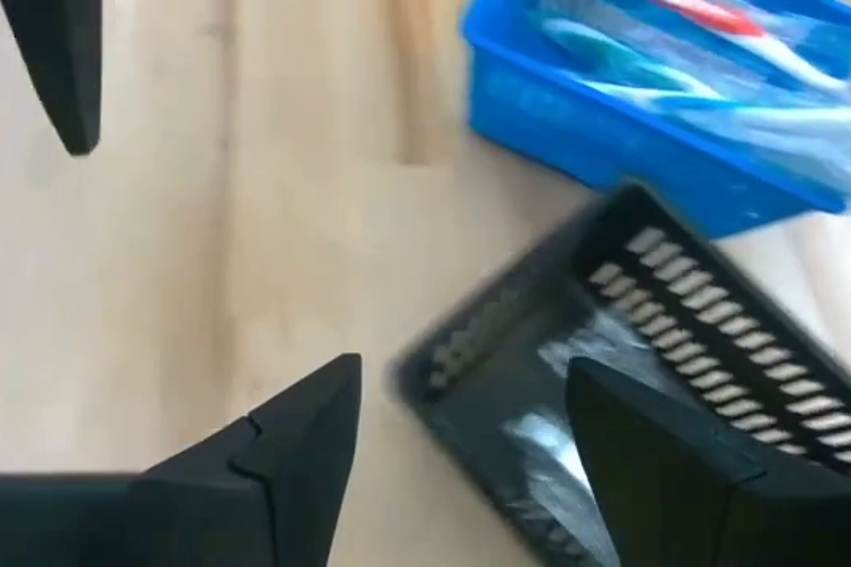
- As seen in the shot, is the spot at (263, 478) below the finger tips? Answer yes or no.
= Yes.
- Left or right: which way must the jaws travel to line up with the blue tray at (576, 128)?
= right
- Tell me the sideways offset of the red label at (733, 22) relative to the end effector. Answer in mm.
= 132 to the right
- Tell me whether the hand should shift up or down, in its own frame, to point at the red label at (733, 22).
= up
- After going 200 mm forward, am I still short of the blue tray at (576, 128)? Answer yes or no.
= No.
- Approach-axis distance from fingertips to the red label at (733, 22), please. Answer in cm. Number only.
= 17
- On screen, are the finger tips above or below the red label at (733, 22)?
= Below.
